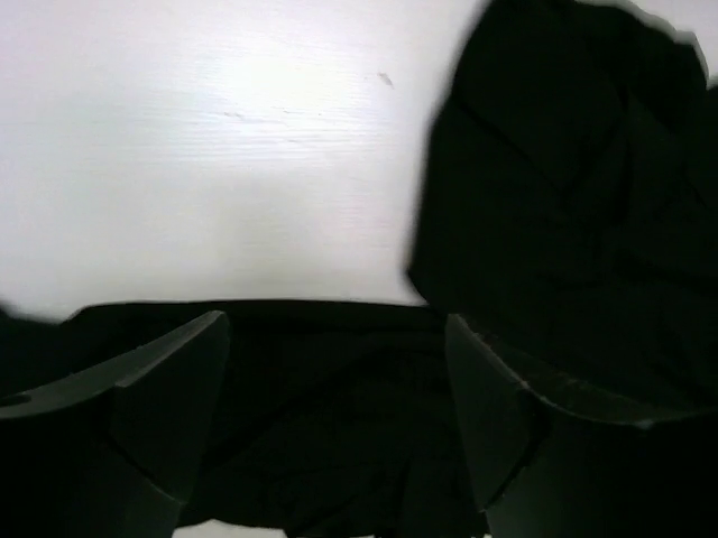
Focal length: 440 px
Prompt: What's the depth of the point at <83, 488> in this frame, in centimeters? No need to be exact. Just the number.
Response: 7

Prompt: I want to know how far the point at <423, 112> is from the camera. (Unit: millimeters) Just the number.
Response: 371

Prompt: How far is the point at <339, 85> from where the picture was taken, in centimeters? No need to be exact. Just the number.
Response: 35

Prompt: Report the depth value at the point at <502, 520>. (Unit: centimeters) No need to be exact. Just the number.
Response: 10

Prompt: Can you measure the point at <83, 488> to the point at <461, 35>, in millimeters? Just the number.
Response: 399

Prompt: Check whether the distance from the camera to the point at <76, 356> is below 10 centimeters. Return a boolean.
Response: false

